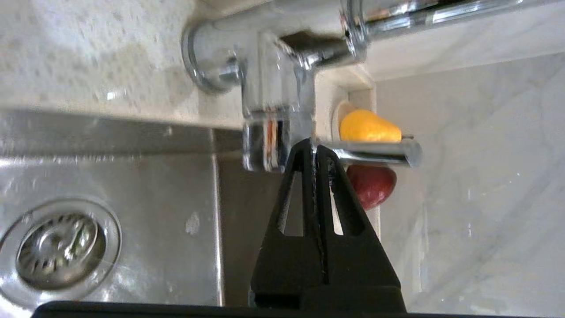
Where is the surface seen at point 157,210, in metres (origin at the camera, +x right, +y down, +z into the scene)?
(-0.193, 0.072, 0.438)

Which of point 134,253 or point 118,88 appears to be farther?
point 134,253

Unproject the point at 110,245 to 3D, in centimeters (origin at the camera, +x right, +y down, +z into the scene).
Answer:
(-23.5, 11.2, 38.8)

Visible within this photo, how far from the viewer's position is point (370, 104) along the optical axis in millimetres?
524

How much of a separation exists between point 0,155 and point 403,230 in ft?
1.83

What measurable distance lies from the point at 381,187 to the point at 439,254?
6.41 inches

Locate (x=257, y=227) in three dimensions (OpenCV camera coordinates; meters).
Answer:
(-0.046, 0.112, 0.502)

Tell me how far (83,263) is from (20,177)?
0.419 feet

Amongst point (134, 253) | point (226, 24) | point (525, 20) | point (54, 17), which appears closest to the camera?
point (54, 17)

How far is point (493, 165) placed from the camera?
434 millimetres

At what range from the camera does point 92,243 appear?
37.1cm

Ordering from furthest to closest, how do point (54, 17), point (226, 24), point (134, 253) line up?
1. point (134, 253)
2. point (226, 24)
3. point (54, 17)

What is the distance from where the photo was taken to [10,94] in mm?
123

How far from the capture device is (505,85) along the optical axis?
418mm

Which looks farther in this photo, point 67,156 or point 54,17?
point 67,156

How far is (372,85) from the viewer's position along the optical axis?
50.6cm

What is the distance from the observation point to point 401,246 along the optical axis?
508 mm

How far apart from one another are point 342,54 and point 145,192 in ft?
1.20

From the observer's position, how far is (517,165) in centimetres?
41.8

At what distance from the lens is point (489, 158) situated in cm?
43.7

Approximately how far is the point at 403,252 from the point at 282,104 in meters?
0.44

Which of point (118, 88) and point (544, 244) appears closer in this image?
point (118, 88)

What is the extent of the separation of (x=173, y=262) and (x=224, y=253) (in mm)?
100
